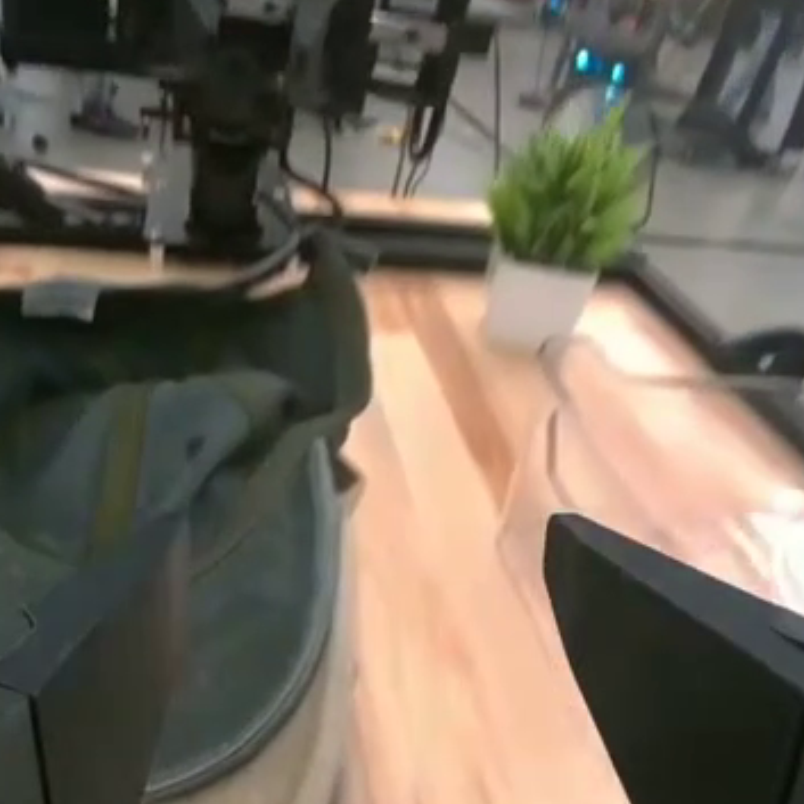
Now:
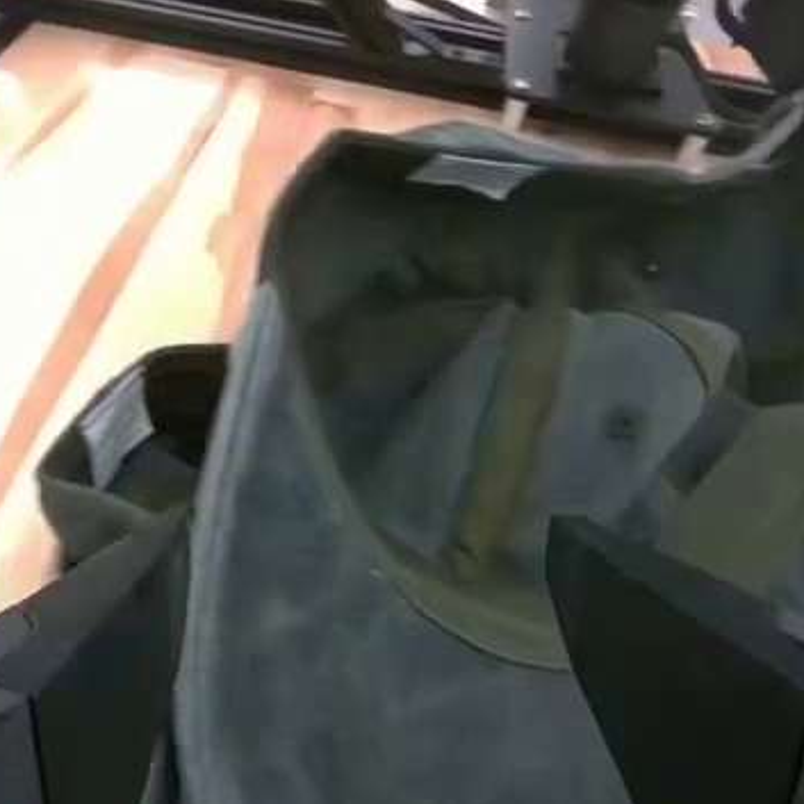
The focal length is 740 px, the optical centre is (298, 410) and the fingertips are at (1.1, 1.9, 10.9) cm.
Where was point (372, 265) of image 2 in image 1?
[25, 370]
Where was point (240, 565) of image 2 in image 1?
out of view
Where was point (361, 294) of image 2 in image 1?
[20, 389]
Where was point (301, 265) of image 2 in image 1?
out of view
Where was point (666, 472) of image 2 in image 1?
[226, 470]
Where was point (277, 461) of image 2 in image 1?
out of view
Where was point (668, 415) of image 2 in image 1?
[219, 437]
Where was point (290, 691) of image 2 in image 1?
out of view
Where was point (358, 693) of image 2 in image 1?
out of view
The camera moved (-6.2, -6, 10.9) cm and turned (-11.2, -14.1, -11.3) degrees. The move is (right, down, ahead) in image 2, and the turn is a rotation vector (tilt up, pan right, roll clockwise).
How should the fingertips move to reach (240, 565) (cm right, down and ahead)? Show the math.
Match in image 1: out of view, so can't triangulate
Estimated depth ≈ 14.3 cm
Right of the camera = (x - centre x) · depth / focal length = (240 - 298) · 14.3 / 740 = -1.1 cm
Down from the camera = (y - centre y) · depth / focal length = (565 - 410) · 14.3 / 740 = 3.0 cm
From the fingertips = (right, down, depth) - fingertips = (-1.1, 3.0, 14.3) - (1.1, 1.9, 10.9) = (-2.2, 1.1, 3.4) cm
Between the fingers? no
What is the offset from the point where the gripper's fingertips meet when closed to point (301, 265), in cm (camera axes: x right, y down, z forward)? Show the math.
Match in image 1: out of view, so can't triangulate
Estimated depth ≈ 19.9 cm
Right of the camera = (x - centre x) · depth / focal length = (301 - 298) · 19.9 / 740 = 0.1 cm
Down from the camera = (y - centre y) · depth / focal length = (265 - 410) · 19.9 / 740 = -3.9 cm
From the fingertips = (right, down, depth) - fingertips = (0.1, -3.9, 19.9) - (1.1, 1.9, 10.9) = (-1.0, -5.8, 9.0) cm
Between the fingers? no
